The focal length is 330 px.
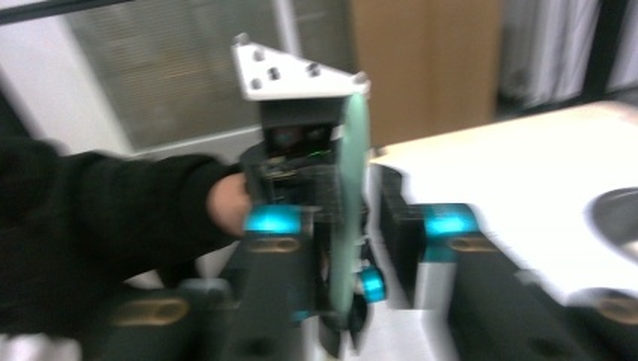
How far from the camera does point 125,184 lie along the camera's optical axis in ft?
1.066

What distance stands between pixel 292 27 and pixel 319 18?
192 mm

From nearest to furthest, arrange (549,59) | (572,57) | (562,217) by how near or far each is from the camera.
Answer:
(562,217)
(572,57)
(549,59)

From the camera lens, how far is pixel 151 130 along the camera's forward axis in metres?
2.406

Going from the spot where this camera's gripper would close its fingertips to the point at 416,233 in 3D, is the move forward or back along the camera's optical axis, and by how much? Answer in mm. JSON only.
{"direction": "back", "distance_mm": 30}

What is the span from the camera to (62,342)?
281 millimetres

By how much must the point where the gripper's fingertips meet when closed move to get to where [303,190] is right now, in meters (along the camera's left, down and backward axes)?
(0.018, 0.000, -0.088)

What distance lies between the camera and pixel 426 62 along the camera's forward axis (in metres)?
1.773

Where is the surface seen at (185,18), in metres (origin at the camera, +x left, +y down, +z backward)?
(0.849, -1.032, -2.078)

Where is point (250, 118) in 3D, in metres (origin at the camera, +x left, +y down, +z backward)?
(0.508, -0.462, -2.439)

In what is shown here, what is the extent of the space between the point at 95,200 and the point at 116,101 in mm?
2339

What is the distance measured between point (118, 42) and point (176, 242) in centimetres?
230.6

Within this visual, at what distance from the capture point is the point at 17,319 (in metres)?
0.252

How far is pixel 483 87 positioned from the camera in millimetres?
1888

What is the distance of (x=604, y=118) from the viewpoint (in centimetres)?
52.7

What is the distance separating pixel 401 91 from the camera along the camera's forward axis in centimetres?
184.7

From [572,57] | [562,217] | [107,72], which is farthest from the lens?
[107,72]

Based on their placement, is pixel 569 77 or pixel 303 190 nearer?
pixel 303 190

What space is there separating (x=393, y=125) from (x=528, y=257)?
1.695 meters

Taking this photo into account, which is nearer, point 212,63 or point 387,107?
point 387,107

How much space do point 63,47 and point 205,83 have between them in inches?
31.77

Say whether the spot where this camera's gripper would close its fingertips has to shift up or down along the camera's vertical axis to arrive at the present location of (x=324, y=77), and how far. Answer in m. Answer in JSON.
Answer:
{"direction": "up", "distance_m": 0.065}

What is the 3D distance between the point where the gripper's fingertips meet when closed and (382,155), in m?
0.456

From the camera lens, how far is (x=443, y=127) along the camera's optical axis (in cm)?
195.9

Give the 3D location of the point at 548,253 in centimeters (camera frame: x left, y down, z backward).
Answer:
(-22.1, 7.1, -31.2)

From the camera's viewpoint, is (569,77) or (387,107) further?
(387,107)

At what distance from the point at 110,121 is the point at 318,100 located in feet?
8.047
